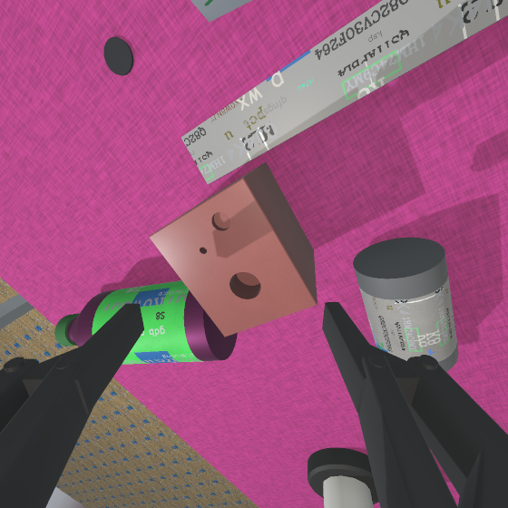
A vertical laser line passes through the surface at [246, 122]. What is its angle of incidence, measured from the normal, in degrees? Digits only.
0
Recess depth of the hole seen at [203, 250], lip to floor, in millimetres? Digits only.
5
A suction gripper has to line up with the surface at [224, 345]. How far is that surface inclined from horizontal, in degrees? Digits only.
90
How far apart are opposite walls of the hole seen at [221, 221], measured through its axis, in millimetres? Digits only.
10
